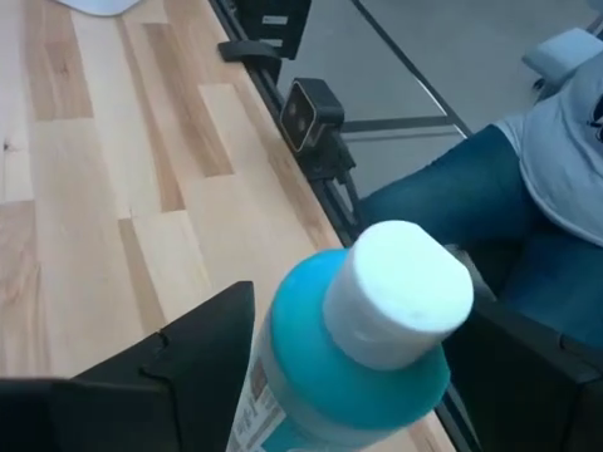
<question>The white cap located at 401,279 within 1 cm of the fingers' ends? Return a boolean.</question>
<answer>False</answer>
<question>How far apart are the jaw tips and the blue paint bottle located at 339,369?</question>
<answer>22 mm</answer>
